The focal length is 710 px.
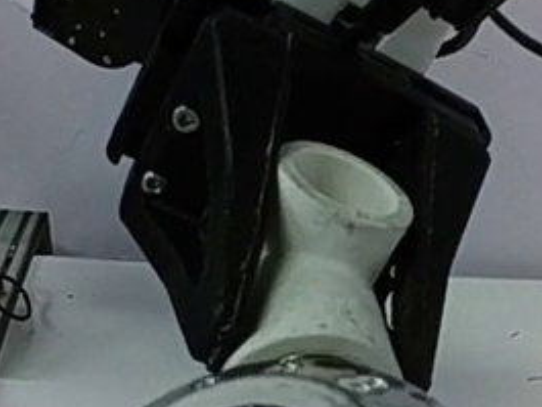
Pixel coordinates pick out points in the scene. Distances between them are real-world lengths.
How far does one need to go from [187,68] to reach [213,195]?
0.131 ft

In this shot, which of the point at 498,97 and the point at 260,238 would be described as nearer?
the point at 260,238

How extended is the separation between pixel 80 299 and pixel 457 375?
1.232ft

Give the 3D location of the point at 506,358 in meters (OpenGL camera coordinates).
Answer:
(0.232, -0.153, -0.659)

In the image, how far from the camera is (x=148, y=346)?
2.095 feet

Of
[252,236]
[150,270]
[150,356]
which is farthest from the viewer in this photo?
[150,270]

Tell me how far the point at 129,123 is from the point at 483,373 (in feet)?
1.754

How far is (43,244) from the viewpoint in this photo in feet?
2.452

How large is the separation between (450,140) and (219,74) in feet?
0.209

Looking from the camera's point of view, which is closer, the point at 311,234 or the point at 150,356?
the point at 311,234

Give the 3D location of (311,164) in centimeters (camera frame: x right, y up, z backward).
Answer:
(0.9, 0.9, -15.9)

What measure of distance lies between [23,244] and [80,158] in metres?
0.113

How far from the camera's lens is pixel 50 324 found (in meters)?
0.651

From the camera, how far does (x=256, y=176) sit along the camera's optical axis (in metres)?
0.147

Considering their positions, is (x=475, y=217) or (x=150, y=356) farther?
(x=475, y=217)

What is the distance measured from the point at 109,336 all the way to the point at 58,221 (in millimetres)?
168

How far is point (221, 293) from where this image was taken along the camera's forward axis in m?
0.133

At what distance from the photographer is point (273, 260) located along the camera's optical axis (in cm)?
14.5

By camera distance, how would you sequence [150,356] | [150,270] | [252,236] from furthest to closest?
[150,270]
[150,356]
[252,236]

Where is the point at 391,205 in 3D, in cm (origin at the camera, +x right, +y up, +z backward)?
(2.7, 0.0, -15.9)

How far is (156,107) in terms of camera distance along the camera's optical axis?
19.5 cm

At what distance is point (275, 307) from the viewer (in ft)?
0.434

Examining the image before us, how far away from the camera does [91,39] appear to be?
0.286 m
